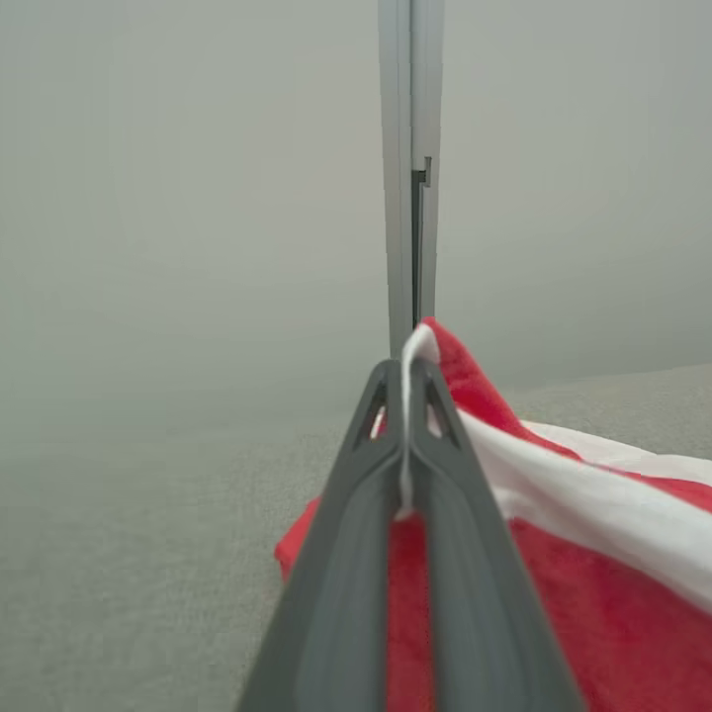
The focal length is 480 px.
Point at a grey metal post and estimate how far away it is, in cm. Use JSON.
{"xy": [410, 149], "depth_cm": 53.9}
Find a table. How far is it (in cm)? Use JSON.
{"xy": [33, 592], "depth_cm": 22.1}
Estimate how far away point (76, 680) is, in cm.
18.5
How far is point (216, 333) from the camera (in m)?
0.575
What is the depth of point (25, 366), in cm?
54.5
